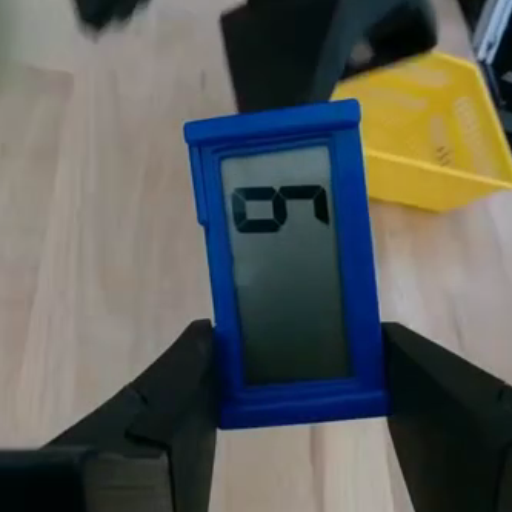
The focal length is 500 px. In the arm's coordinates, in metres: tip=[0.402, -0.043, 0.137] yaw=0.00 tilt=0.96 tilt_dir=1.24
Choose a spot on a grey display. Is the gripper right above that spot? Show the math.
Grey display: at (285, 256)
Spot straight below the gripper: (296, 339)
Offset right in the picture ≈ -0.010 m
Offset up in the picture ≈ 0.011 m
Picture right, in the arm's axes = (cos(yaw), sin(yaw)) = (cos(0.00), sin(0.00)) = (1.000, 0.000)
Picture up, in the arm's axes = (-sin(yaw), cos(yaw)) = (0.000, 1.000)
Move = offset right × picture right + offset up × picture up = -0.010 × (1.000, 0.000) + 0.011 × (0.000, 1.000) = (-0.010, 0.011) m
Goal = tip + move = (0.402, -0.043) + (-0.010, 0.011) = (0.392, -0.032) m
Length of the move = √((-0.010)² + 0.011²) = 0.015 m
Lined up (within 0.02 m)? 0.015 < 0.02, so yes
